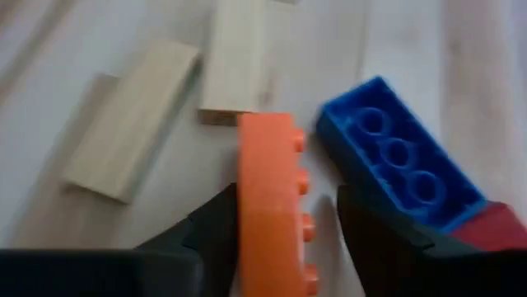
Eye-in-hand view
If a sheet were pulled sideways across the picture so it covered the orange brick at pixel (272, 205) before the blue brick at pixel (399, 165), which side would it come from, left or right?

left

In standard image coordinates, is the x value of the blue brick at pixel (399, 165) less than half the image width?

no

